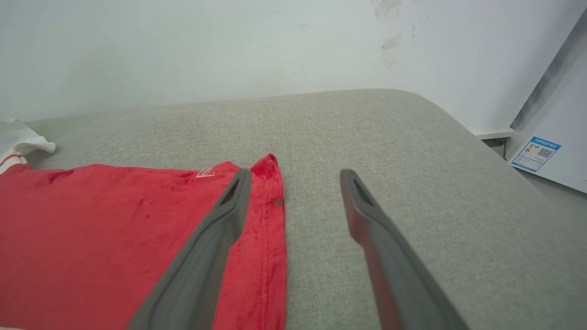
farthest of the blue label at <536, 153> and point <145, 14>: the blue label at <536, 153>
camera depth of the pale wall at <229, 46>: 0.479 metres
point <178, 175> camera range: 0.212 metres
